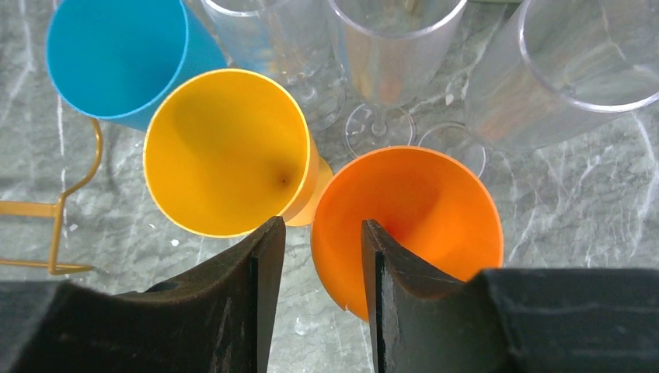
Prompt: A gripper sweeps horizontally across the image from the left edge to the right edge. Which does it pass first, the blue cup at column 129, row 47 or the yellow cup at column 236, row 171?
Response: the blue cup

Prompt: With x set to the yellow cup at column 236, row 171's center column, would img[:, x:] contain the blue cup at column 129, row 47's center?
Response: no

